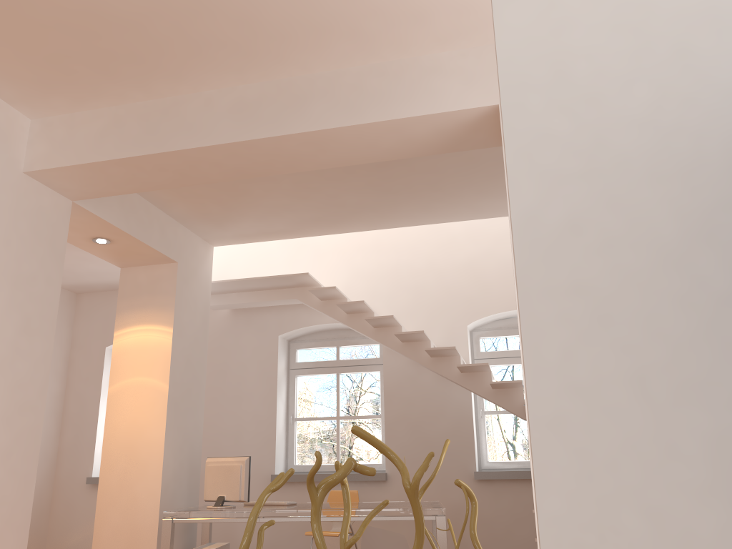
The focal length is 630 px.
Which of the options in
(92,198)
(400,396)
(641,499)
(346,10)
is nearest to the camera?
(641,499)

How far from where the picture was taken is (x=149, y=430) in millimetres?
5725

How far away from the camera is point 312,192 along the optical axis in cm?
561

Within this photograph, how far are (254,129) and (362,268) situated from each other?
3978mm

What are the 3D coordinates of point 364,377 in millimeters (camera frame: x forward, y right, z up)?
(9509, -16, -1539)

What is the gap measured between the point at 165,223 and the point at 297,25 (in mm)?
3051

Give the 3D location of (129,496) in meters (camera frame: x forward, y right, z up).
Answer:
(5.59, -2.08, -1.96)

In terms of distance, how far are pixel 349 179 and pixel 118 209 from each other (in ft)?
6.37

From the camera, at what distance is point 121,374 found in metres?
5.95

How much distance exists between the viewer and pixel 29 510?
13.4ft

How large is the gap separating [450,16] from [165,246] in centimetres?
362

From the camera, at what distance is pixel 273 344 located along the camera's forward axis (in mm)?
7747

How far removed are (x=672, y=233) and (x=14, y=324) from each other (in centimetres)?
427

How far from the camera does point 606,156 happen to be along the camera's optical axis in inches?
31.2

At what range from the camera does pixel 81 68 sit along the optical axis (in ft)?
12.6

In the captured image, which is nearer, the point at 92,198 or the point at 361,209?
the point at 92,198

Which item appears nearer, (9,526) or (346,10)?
(346,10)

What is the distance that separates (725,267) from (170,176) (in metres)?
4.10

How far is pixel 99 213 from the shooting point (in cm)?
503

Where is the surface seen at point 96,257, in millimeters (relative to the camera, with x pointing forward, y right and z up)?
(7208, -3068, 191)

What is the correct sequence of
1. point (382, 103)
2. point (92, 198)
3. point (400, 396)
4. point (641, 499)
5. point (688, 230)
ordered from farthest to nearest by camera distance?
point (400, 396)
point (92, 198)
point (382, 103)
point (688, 230)
point (641, 499)

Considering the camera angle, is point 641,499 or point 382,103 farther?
point 382,103

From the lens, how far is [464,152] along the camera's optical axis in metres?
4.94
